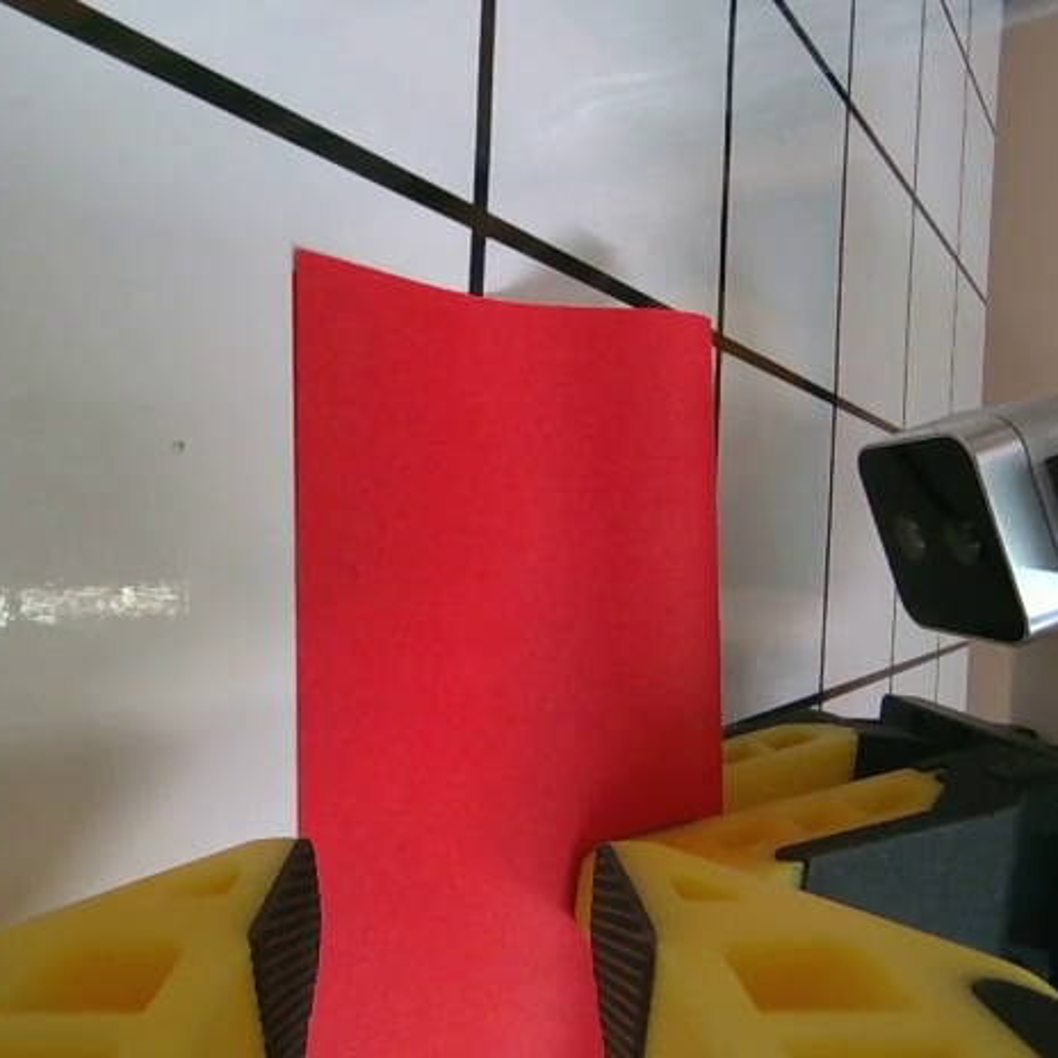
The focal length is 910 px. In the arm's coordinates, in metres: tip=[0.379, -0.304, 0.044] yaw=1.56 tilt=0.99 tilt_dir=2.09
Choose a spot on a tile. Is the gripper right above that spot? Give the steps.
Tile: at (612, 90)
Where the gripper would land: (243, 817)
Error right in the picture: about 0.089 m
Error up in the picture: about 0.124 m
Picture right, in the arm's axes = (cos(yaw), sin(yaw)) = (cos(1.56), sin(1.56)) = (0.011, 1.000)
Picture up, in the arm's axes = (-sin(yaw), cos(yaw)) = (-1.000, 0.011)
Move = error right * picture right + error up * picture up = 0.089 * (0.011, 1.000) + 0.124 * (-1.000, 0.011) = (-0.123, 0.090) m
Goal = tip + move = (0.379, -0.304) + (-0.123, 0.090) = (0.256, -0.214) m
Distance to move = sqrt((-0.123)^2 + 0.090^2) = 0.152 m
Lined up (within 0.02 m)? 0.152 >= 0.02, so no
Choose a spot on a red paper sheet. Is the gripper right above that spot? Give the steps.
Red paper sheet: at (509, 662)
Where the gripper would land: (243, 817)
Error right in the picture: about 0.049 m
Error up in the picture: about 0.015 m
Picture right, in the arm's axes = (cos(yaw), sin(yaw)) = (cos(1.56), sin(1.56)) = (0.011, 1.000)
Picture up, in the arm's axes = (-sin(yaw), cos(yaw)) = (-1.000, 0.011)
Move = error right * picture right + error up * picture up = 0.049 * (0.011, 1.000) + 0.015 * (-1.000, 0.011) = (-0.014, 0.049) m
Goal = tip + move = (0.379, -0.304) + (-0.014, 0.049) = (0.365, -0.255) m
Distance to move = sqrt((-0.014)^2 + 0.049^2) = 0.051 m
Lined up (within 0.02 m)? 0.051 >= 0.02, so no
